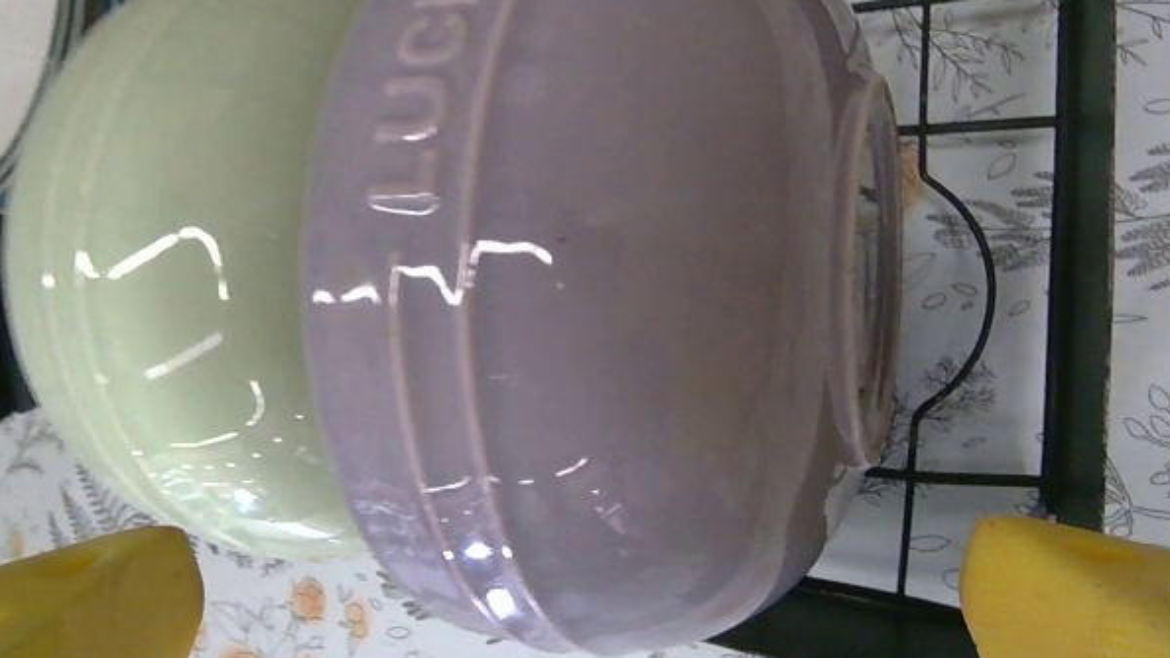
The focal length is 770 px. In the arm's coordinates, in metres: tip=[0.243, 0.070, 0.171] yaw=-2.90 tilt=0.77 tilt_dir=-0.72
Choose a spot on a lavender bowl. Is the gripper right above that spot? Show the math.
Lavender bowl: pixel (605, 266)
Spot straight below the gripper: (614, 545)
Offset right in the picture: about 0.006 m
Offset up in the picture: about 0.036 m
Picture right, in the arm's axes = (cos(yaw), sin(yaw)) = (cos(-2.90), sin(-2.90)) = (-0.971, -0.239)
Picture up, in the arm's axes = (-sin(yaw), cos(yaw)) = (0.239, -0.971)
Move = offset right * picture right + offset up * picture up = 0.006 * (-0.971, -0.239) + 0.036 * (0.239, -0.971) = (0.003, -0.036) m
New position = tip + move = (0.243, 0.070) + (0.003, -0.036) = (0.246, 0.034) m
Length of the move = sqrt(0.003^2 + (-0.036)^2) = 0.036 m
Lined up (within 0.02 m)? 0.036 >= 0.02, so no
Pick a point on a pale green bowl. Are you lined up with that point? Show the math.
Pale green bowl: pixel (172, 247)
Spot straight below the gripper: (614, 545)
Offset right in the picture: about -0.075 m
Offset up in the picture: about 0.046 m
Picture right, in the arm's axes = (cos(yaw), sin(yaw)) = (cos(-2.90), sin(-2.90)) = (-0.971, -0.239)
Picture up, in the arm's axes = (-sin(yaw), cos(yaw)) = (0.239, -0.971)
Move = offset right * picture right + offset up * picture up = -0.075 * (-0.971, -0.239) + 0.046 * (0.239, -0.971) = (0.084, -0.027) m
New position = tip + move = (0.243, 0.070) + (0.084, -0.027) = (0.327, 0.043) m
Length of the move = sqrt(0.084^2 + (-0.027)^2) = 0.088 m
Lined up (within 0.02 m)? 0.088 >= 0.02, so no
